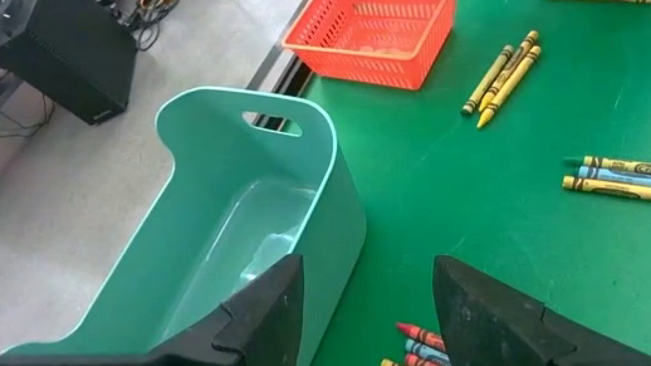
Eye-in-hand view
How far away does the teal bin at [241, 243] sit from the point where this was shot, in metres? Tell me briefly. Depth: 0.387 m.
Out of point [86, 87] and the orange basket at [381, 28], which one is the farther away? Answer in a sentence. The more distant is point [86, 87].
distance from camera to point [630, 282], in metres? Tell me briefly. Close to 0.250 m.
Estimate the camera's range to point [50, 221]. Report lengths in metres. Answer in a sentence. Its depth is about 2.084 m.
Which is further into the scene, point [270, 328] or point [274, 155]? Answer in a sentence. Point [274, 155] lies farther out.
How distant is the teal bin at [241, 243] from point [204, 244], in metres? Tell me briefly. About 0.038 m.
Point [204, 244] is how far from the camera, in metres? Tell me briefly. About 0.393 m from the camera.
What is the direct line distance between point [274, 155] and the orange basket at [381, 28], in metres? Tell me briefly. ~0.200 m
